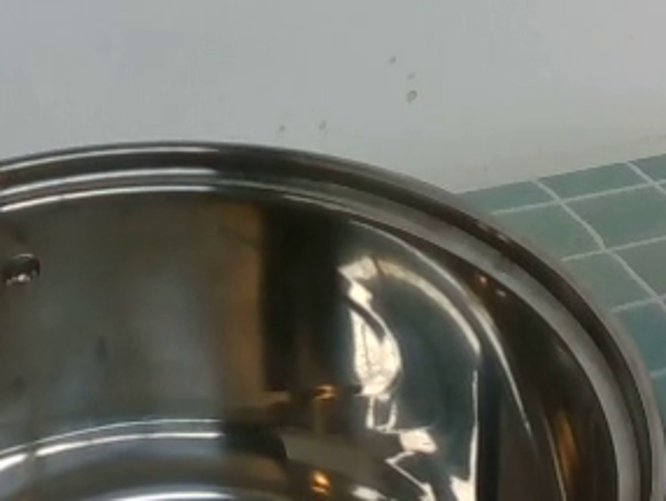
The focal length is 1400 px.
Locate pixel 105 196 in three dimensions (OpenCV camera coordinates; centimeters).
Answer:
(-7.2, -1.7, 44.2)

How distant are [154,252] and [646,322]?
246mm

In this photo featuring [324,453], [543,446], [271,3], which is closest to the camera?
[543,446]

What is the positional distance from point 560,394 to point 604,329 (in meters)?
0.022

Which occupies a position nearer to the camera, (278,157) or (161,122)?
(278,157)

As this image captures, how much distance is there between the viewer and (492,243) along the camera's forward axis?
0.404 metres

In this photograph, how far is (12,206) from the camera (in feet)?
1.418

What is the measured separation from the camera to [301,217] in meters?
0.436

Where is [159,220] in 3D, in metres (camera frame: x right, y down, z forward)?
(-0.055, -0.010, 0.446)

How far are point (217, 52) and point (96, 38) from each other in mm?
55

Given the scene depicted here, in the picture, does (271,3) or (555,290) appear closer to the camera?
(555,290)

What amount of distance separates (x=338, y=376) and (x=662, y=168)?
0.331m

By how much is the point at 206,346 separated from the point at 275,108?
0.203 metres

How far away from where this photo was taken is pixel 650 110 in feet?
2.351

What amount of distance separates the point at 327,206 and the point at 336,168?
0.039ft

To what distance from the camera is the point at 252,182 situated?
0.440 meters

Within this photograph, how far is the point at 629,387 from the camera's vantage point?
0.346 m

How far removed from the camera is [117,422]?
47.1cm

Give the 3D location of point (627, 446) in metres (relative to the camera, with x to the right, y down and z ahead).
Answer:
(0.069, 0.046, 0.337)

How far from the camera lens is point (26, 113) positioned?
59.9 centimetres

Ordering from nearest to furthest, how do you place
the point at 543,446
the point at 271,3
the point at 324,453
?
the point at 543,446 → the point at 324,453 → the point at 271,3

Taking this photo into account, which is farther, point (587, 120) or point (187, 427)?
point (587, 120)

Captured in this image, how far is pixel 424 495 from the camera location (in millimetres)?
433
